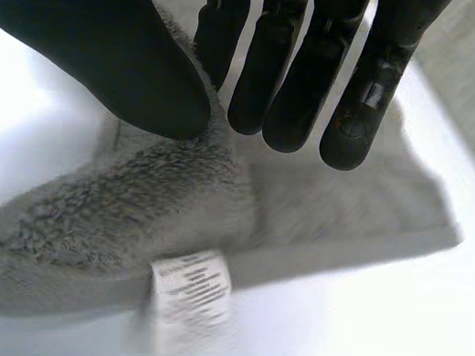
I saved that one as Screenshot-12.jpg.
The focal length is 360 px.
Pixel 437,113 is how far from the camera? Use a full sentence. Pixel 437,113 has a depth from the camera of 57.2 centimetres.
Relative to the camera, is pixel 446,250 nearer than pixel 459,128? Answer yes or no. yes
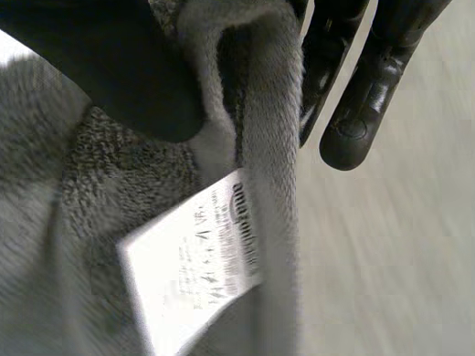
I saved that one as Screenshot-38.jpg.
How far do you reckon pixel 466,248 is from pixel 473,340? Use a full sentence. The actual distance between pixel 466,248 and pixel 473,340 is close to 14.3 centimetres.
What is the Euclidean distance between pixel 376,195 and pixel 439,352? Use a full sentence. Measured point to point, pixel 376,195 and pixel 439,352 are 26.4 centimetres apart.
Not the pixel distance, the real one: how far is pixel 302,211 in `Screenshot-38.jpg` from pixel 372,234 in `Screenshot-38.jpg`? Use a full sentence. As the crow flies, pixel 302,211 in `Screenshot-38.jpg` to pixel 372,234 in `Screenshot-38.jpg` is 11.7 centimetres.
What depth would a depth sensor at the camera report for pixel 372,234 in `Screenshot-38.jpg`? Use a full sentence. Judging by eye, pixel 372,234 in `Screenshot-38.jpg` is 58.7 centimetres from the camera.
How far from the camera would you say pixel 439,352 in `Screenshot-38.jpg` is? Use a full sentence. The estimated depth of pixel 439,352 in `Screenshot-38.jpg` from the camera is 57.7 centimetres.
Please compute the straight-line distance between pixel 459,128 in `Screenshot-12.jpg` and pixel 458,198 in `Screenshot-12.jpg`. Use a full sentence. The Euclidean distance from pixel 459,128 in `Screenshot-12.jpg` to pixel 458,198 in `Screenshot-12.jpg` measures 15.8 centimetres.
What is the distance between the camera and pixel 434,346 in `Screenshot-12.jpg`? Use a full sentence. Judging by eye, pixel 434,346 in `Screenshot-12.jpg` is 35.5 centimetres from the camera.
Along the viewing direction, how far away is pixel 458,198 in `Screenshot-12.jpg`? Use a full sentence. Pixel 458,198 in `Screenshot-12.jpg` lies at roughly 47.9 centimetres from the camera.
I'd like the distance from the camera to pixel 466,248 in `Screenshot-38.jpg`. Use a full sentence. From the lens, pixel 466,248 in `Screenshot-38.jpg` is about 56.3 centimetres away.
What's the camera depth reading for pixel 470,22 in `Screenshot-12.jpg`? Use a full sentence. Relative to the camera, pixel 470,22 in `Screenshot-12.jpg` sits at a depth of 54.6 centimetres.
